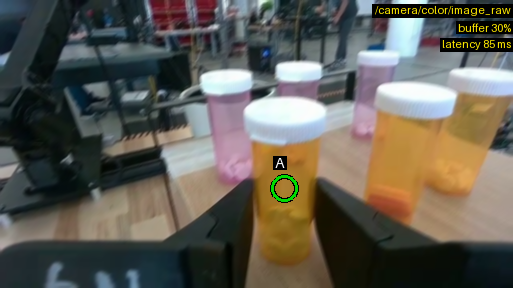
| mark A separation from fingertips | 0.8 inches |
